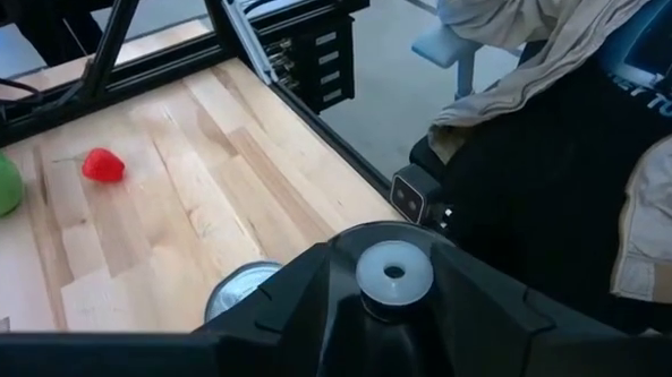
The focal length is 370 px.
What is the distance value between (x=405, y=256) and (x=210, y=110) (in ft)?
1.593

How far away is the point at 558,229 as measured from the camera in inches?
20.55

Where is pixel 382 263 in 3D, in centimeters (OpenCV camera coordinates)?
(1.3, 2.1, 10.4)

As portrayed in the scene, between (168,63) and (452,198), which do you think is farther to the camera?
(168,63)

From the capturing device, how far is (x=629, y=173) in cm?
48.9

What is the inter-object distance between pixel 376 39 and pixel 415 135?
86.8 centimetres

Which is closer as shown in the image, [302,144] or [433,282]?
[433,282]

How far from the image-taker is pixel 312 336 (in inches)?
3.11

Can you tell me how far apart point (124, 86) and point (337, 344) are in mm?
582

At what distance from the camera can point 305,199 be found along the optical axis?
1.344 ft

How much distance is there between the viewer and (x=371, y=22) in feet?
7.613

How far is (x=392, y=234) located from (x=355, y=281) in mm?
23

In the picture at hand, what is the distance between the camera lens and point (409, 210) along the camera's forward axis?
0.359 metres

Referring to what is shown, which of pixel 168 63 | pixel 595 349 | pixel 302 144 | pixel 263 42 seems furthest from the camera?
pixel 263 42

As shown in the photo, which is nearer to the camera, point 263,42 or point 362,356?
point 362,356

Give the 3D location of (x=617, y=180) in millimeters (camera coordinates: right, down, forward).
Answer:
(394, -11, 496)

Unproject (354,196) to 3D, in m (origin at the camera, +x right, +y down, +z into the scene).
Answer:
(0.021, 0.009, 0.408)

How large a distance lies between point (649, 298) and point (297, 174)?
52.2 cm

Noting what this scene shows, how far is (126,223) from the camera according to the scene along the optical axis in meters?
0.408

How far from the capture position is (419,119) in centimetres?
169.3

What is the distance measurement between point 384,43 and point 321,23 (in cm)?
161.5

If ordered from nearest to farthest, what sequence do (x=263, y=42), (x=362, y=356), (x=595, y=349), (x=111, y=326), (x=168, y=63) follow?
(x=595, y=349) → (x=362, y=356) → (x=111, y=326) → (x=168, y=63) → (x=263, y=42)

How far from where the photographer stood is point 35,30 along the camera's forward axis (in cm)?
73.0
